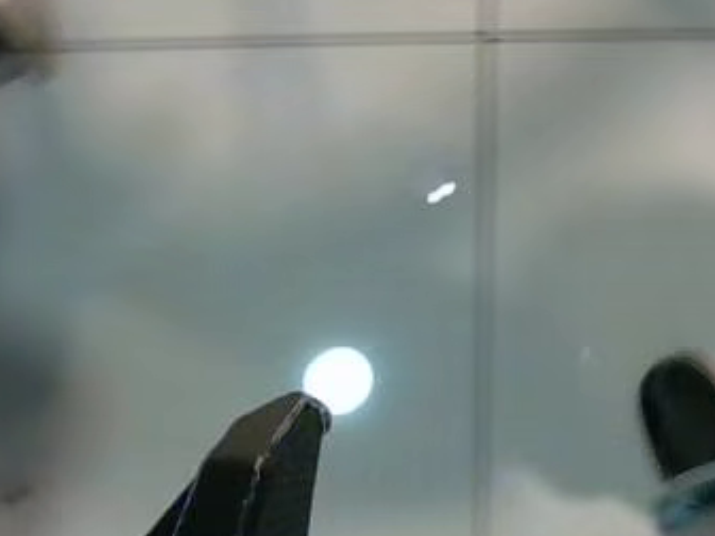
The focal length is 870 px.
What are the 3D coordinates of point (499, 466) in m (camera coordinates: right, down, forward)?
(0.112, 0.158, 0.668)

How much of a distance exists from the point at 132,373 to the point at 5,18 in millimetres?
363

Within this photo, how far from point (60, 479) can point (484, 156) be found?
52.0cm

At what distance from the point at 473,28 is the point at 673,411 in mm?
337

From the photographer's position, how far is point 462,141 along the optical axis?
0.684 m

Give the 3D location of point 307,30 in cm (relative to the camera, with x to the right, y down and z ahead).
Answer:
(-4.0, -19.9, 74.3)

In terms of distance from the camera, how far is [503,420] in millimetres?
668

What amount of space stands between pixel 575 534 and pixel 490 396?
129mm

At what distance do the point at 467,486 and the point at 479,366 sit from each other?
0.317 ft

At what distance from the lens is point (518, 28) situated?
669mm

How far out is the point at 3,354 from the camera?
2.941 ft

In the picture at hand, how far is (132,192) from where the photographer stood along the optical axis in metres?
0.857

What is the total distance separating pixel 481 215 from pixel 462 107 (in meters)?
0.088

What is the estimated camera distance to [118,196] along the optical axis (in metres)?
0.862

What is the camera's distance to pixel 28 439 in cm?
88.0

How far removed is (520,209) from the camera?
0.666m

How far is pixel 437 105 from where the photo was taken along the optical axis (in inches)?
27.45

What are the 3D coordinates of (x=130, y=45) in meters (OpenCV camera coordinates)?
(-0.206, -0.205, 0.836)
